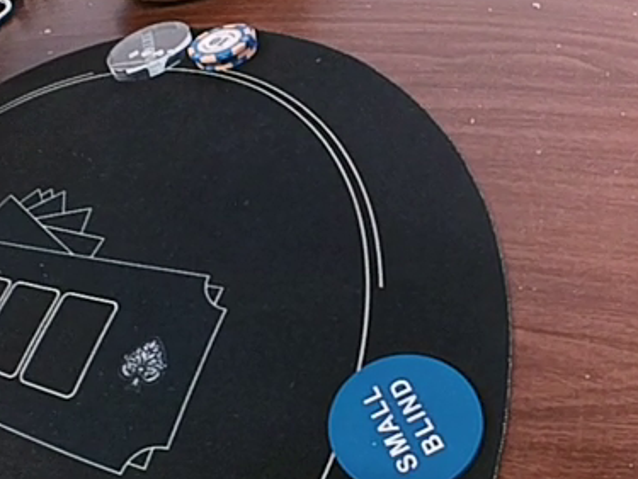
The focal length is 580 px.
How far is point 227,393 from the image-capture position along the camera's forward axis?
196 millimetres

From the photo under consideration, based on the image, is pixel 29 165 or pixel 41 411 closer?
pixel 41 411

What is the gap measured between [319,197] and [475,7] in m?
0.192

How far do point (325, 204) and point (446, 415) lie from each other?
0.109m

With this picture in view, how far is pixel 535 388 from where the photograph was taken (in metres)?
0.176

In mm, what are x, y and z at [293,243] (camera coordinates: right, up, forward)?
(-10, -2, 235)

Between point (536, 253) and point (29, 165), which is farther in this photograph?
point (29, 165)

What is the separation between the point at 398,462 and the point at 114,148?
23.1 centimetres

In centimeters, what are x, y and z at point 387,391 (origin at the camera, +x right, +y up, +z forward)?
(2.1, -4.9, 18.0)

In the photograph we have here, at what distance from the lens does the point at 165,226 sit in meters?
0.257

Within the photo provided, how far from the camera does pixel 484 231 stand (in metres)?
0.220

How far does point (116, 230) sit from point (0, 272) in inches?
2.70

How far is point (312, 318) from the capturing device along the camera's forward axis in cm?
20.9

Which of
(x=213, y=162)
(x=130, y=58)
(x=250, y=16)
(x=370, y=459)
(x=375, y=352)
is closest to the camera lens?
(x=370, y=459)

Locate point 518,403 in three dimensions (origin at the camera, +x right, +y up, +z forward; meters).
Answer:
(0.064, -0.053, 0.174)

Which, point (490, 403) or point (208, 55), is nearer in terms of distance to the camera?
point (490, 403)

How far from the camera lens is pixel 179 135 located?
0.990 ft

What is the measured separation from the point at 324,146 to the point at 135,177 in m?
0.098

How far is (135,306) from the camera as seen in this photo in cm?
23.0

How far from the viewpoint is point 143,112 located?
1.068 feet

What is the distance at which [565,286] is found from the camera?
198mm

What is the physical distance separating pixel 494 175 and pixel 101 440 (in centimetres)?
19.2

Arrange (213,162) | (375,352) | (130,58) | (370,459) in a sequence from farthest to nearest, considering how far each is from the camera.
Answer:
(130,58), (213,162), (375,352), (370,459)
